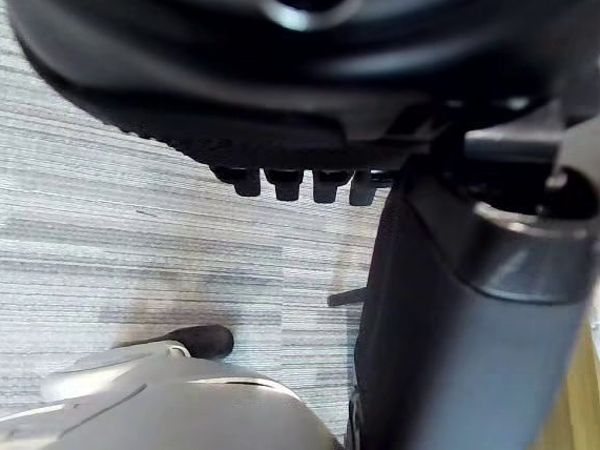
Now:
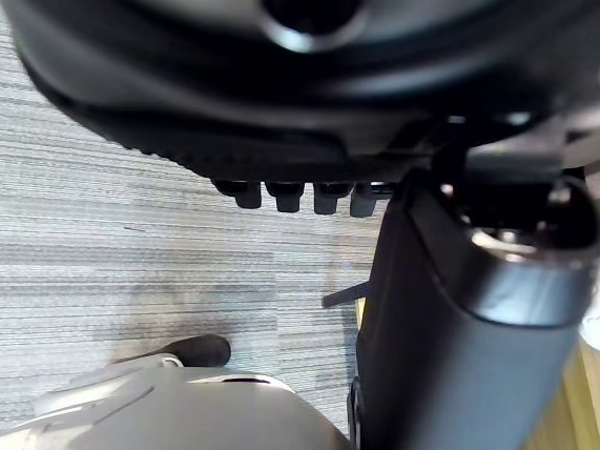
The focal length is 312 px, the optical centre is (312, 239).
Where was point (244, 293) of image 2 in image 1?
[251, 286]
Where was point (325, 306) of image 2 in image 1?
[330, 305]
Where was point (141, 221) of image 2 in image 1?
[153, 205]
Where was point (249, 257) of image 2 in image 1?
[258, 250]
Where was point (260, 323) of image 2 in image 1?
[264, 317]
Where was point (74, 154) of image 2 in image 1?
[91, 133]
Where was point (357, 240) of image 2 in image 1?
[367, 240]
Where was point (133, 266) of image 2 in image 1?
[143, 250]
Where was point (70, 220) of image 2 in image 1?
[84, 199]
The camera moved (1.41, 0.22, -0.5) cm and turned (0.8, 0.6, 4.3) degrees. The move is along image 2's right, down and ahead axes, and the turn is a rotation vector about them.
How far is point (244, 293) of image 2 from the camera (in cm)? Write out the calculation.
Match in image 1: (251, 286)
Lens distortion: small
Corrected for the turn = (251, 286) rotated by (-0.8, -0.6, -4.3) degrees = (251, 295)
Parallax in x = 251 - 244 = 7 px, too small to triangulate
Depth by eye ~ 56.4 cm
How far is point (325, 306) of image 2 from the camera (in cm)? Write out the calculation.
Match in image 1: (330, 305)
Lens distortion: small
Corrected for the turn = (330, 305) rotated by (-0.8, -0.6, -4.3) degrees = (332, 308)
Parallax in x = 332 - 325 = 7 px, too small to triangulate
Depth by eye ~ 61.3 cm
